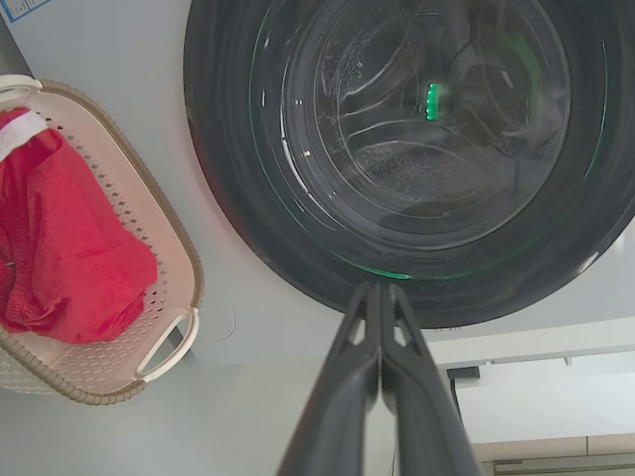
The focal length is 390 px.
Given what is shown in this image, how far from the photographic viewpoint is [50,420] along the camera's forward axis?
1.564 ft

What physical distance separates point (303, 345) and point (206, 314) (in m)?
0.146

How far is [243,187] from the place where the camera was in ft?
1.457

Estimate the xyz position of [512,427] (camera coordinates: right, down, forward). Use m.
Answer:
(1.717, 1.688, 3.062)

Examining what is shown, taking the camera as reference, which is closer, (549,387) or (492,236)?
(492,236)

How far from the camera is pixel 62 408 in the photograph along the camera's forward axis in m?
0.492

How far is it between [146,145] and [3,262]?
0.606 ft

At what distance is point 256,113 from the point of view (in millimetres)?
428

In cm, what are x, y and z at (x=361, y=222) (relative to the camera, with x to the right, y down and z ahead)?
(5.6, -1.9, 47.3)

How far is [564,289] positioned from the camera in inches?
16.56

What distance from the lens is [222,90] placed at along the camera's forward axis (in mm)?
416

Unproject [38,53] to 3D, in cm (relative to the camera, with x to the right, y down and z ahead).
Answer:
(-30.9, -20.6, 47.9)

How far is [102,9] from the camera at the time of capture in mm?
443

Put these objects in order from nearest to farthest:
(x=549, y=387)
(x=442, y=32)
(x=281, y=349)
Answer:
(x=442, y=32), (x=281, y=349), (x=549, y=387)

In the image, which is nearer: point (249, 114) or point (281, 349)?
point (249, 114)

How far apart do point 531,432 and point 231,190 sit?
371.4cm

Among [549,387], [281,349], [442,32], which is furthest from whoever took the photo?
[549,387]

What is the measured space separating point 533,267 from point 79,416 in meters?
0.576

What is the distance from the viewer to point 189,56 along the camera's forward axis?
0.412 meters

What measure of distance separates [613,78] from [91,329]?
575 mm

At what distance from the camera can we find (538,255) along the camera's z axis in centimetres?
37.7

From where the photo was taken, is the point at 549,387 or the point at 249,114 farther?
the point at 549,387

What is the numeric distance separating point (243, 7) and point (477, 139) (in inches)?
10.66
